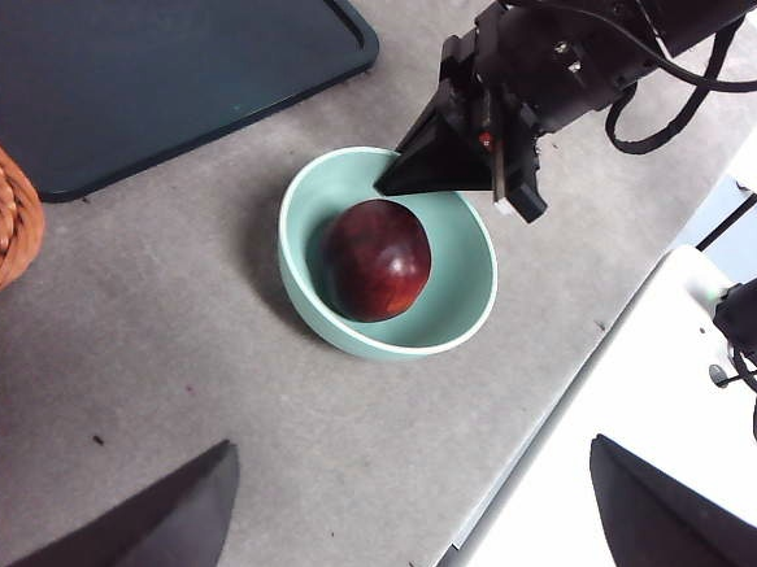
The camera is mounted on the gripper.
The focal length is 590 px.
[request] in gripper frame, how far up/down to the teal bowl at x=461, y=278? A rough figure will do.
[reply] down by 0.03 meters
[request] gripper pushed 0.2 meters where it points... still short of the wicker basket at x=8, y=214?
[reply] no
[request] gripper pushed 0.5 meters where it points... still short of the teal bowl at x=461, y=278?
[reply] no
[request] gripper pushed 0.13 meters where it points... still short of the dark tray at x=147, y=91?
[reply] yes
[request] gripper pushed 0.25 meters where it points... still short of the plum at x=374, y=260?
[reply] no
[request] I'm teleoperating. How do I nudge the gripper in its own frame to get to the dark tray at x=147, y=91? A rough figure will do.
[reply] left by 0.15 meters, up by 0.07 meters, forward by 0.25 meters
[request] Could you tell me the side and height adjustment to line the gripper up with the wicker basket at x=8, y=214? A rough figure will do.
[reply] left by 0.15 meters, up by 0.03 meters
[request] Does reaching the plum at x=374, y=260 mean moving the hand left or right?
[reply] left
